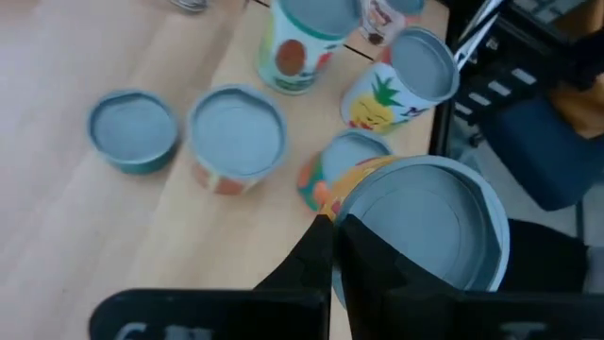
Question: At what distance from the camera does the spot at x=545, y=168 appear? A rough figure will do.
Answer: approximately 33 in

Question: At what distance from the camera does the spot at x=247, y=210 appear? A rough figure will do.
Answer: approximately 9 in

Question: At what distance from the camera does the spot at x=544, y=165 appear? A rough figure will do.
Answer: approximately 33 in

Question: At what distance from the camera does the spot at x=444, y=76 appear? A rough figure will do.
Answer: approximately 9 in

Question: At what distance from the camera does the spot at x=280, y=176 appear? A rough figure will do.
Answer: approximately 10 in

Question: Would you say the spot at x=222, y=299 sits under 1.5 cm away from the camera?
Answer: no

